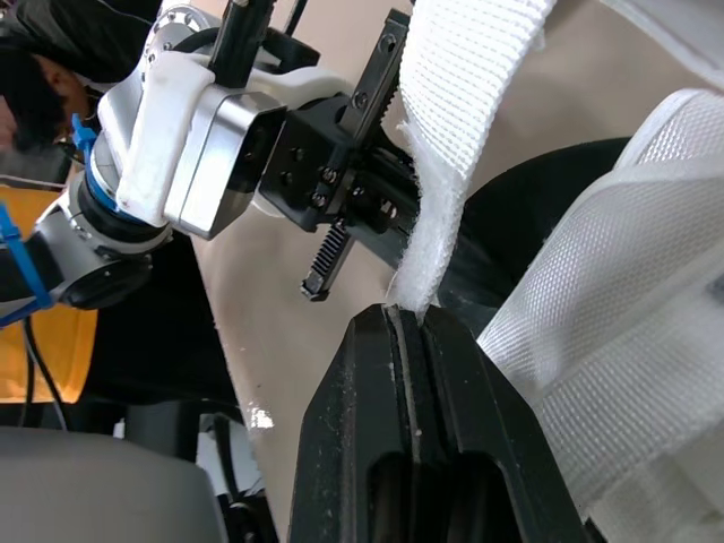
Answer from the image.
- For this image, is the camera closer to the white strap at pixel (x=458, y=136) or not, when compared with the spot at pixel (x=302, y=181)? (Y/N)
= Y
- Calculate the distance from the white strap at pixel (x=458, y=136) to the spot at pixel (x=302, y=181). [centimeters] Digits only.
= 9.5
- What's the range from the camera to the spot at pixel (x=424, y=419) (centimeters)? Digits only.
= 6.1
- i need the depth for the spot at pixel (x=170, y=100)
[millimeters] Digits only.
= 111
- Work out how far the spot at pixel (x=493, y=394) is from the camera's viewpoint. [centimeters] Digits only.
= 6.4
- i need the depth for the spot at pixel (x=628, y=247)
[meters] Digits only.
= 0.103
